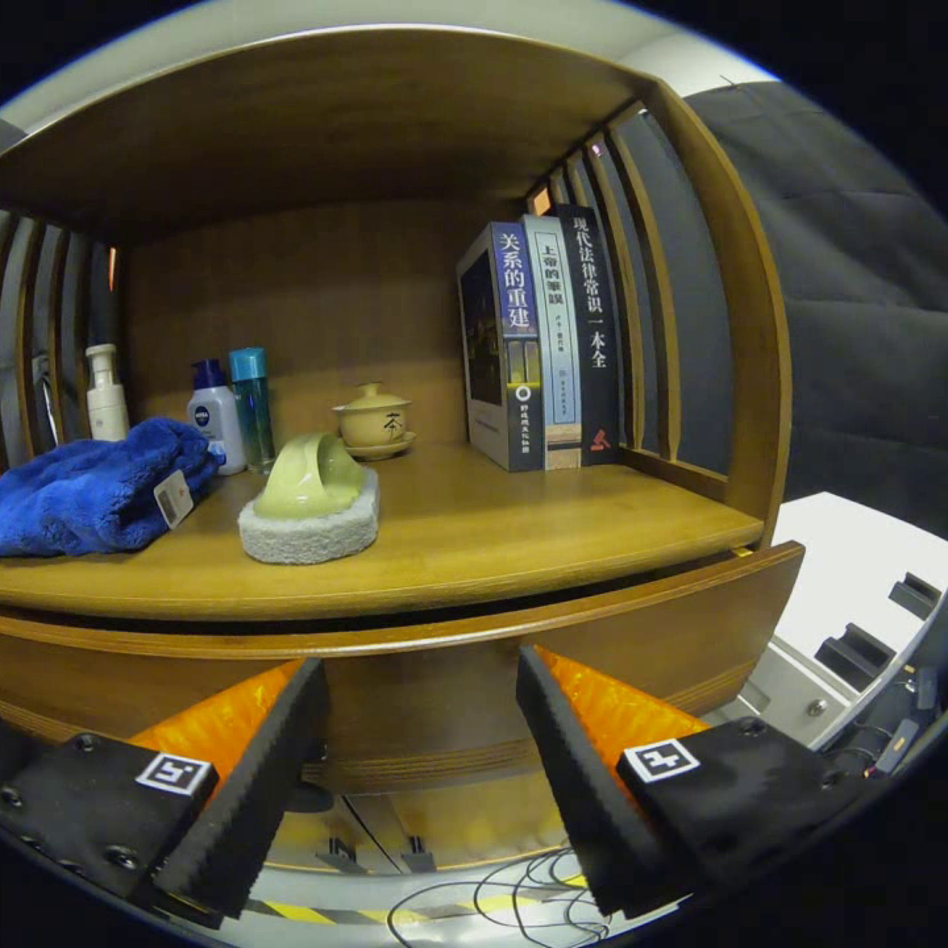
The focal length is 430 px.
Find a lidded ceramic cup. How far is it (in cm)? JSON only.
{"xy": [375, 421], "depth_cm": 44.4}
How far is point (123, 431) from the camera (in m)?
0.411
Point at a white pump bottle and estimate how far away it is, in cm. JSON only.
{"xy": [104, 391], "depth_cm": 38.5}
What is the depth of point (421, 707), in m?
0.138
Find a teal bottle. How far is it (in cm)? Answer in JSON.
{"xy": [252, 403], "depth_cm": 43.2}
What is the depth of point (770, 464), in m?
0.182
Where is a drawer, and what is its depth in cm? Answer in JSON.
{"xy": [402, 665], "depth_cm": 13.3}
